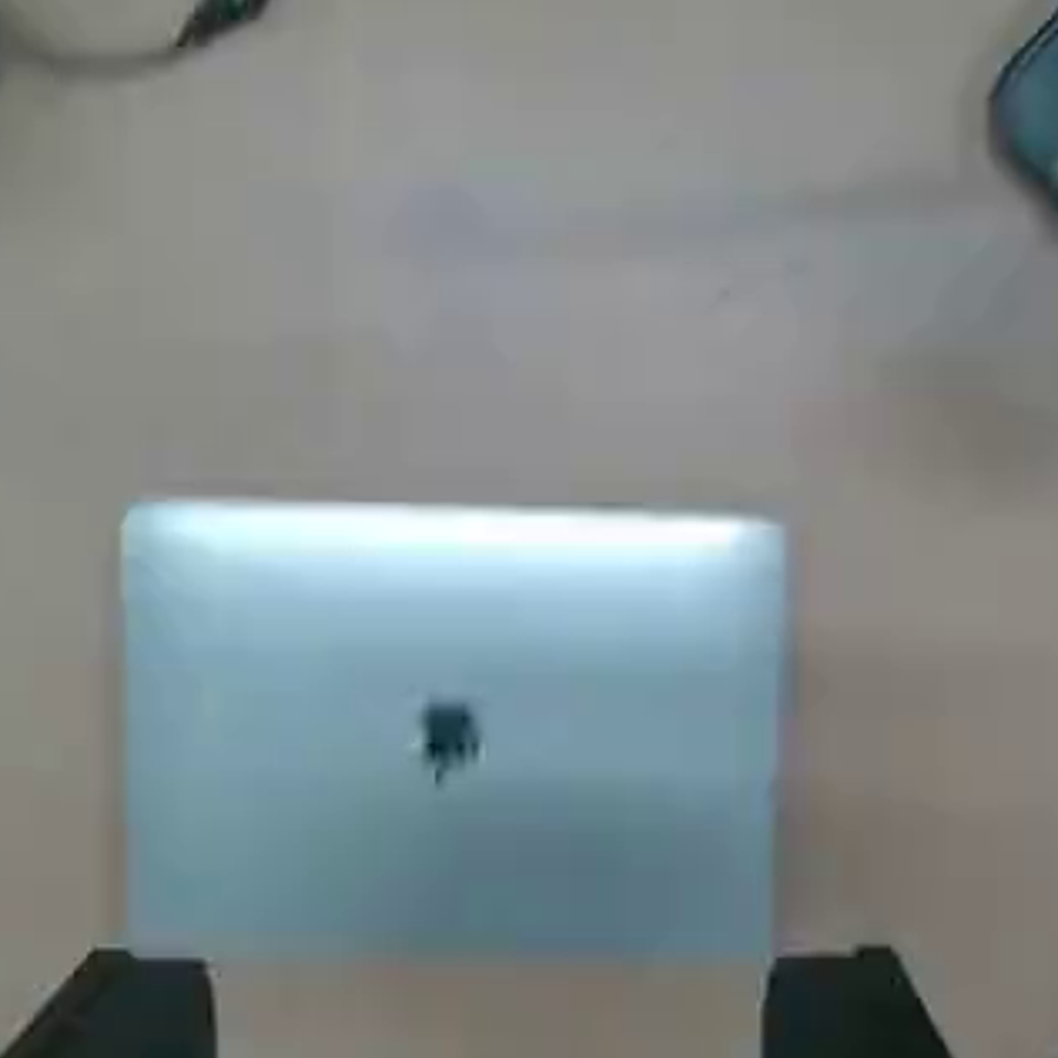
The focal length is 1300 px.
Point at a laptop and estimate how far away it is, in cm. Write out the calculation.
Position in the image: (430, 731)
Edges: (124, 729), (780, 733)
Apparent span = sqrt((780 - 124)^2 + (733 - 729)^2) = 656 px
True span: about 30.8 cm
Distance from the camera = focal length * true span / apparent span = 1300 * 30.8 / 656 = 61.0 cm
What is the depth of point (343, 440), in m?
0.596
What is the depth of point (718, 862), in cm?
61.6
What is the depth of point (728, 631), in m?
0.598
